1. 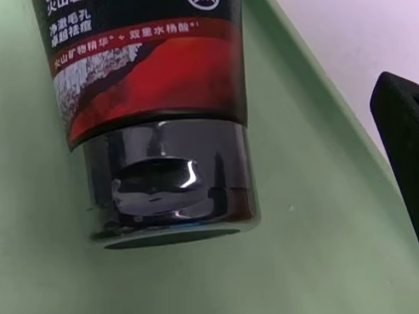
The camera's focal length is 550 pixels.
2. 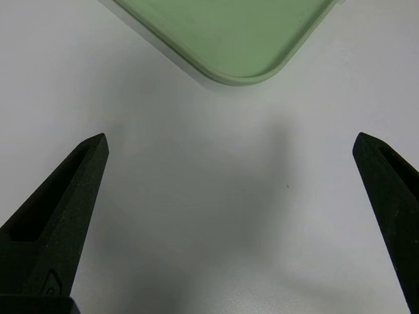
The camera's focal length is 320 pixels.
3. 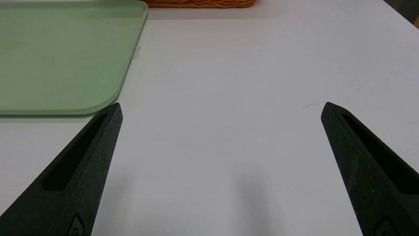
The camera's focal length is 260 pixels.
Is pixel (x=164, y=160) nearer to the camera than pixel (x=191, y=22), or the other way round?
It looks like pixel (x=164, y=160) is nearer.
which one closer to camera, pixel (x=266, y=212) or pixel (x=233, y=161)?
Pixel (x=266, y=212) is closest.
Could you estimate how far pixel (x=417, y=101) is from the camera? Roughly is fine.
About 11 inches from the camera.
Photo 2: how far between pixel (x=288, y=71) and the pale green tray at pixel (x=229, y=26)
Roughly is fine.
Close to 2 inches.
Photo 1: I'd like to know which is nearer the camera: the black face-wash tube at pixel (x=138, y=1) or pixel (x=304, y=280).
The black face-wash tube at pixel (x=138, y=1) is nearer.
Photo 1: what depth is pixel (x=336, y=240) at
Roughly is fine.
About 7 inches from the camera.
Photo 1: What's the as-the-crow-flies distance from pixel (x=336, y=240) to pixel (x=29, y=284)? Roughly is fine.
~4 inches
